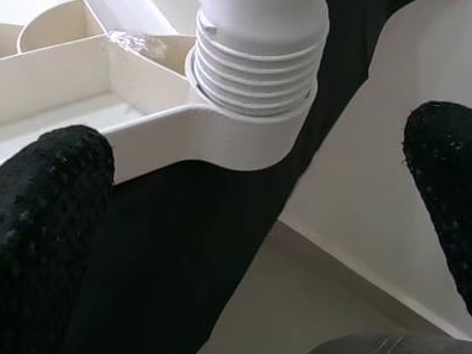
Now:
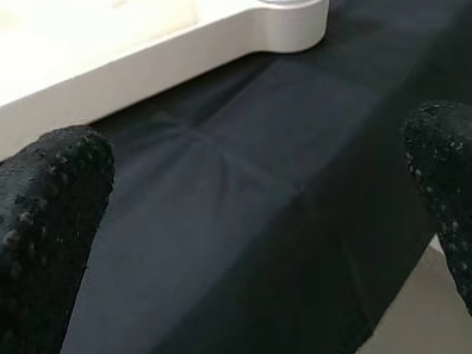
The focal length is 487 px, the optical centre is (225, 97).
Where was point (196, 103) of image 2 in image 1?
out of view
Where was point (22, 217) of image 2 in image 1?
on the gripper
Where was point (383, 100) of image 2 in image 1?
hidden
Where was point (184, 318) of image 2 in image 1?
out of view
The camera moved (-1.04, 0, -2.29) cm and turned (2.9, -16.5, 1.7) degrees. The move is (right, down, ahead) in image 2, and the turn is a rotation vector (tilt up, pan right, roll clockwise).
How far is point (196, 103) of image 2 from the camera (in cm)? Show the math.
Same point in image 1: out of view, so can't triangulate
Estimated depth: about 27.1 cm
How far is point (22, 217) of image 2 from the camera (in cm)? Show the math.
Same point in image 1: it moves with the camera, so can't triangulate
Estimated depth: about 6.5 cm
